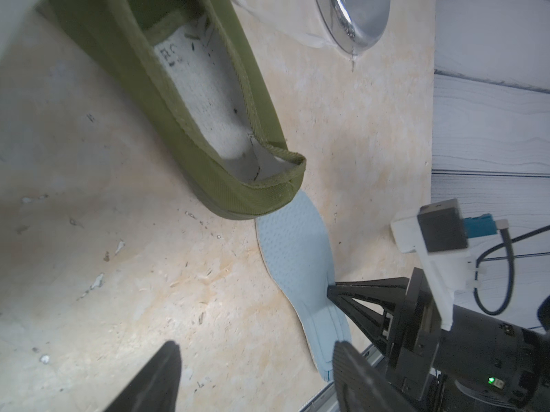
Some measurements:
Hey, is the olive green shoe near (172, 47) within 100mm of your fingertips right now? (yes/no)
no
For the insole near (291, 230), what's the left/right correction for the gripper? Use millimeters. Use a full sentence.
The horizontal offset in the image from the tool tip to the insole near (291, 230) is 43mm right.
80mm forward along the gripper axis — would that still leave it short of the insole near (291, 230)? (yes/no)
yes
